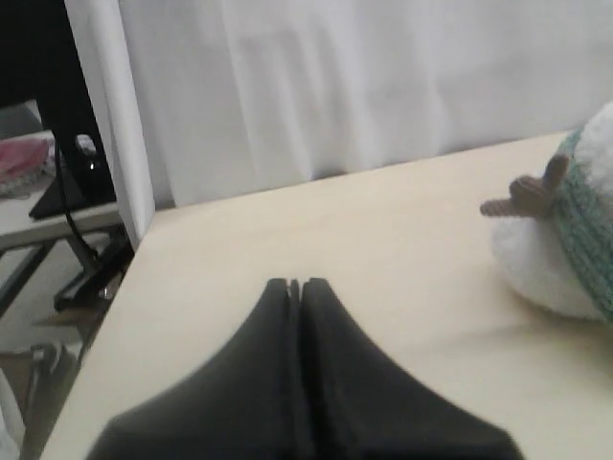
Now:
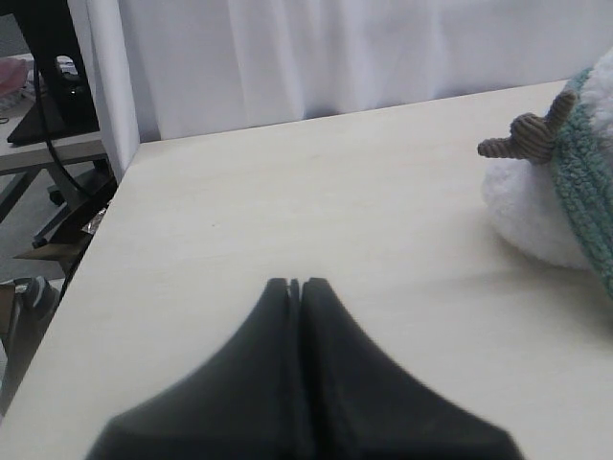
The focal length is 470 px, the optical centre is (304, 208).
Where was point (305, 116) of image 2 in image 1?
[312, 177]
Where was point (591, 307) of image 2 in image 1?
[609, 361]
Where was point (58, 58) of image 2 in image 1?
[78, 137]
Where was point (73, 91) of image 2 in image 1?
[91, 166]
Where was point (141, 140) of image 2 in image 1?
[156, 208]
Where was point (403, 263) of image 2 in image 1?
[417, 322]
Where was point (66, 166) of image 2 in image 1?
[84, 237]
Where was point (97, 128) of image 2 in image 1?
[114, 199]
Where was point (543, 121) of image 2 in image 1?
[540, 182]
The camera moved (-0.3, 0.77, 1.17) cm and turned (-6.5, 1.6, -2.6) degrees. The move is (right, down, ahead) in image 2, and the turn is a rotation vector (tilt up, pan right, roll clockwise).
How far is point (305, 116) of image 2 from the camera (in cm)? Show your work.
Match in image 1: (312, 177)
Lens distortion: small
Corrected for the turn = (312, 177) rotated by (6.5, -1.6, 2.6) degrees = (302, 123)
Shift in y = 123 − 116 = 7 px, too small to triangulate
Depth by eye ≈ 67.7 cm
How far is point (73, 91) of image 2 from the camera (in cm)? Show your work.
Match in image 1: (91, 166)
Lens distortion: small
Corrected for the turn = (91, 166) rotated by (6.5, -1.6, 2.6) degrees = (74, 100)
Shift in y = 100 − 91 = 9 px, too small to triangulate
Depth by eye ≈ 70.1 cm
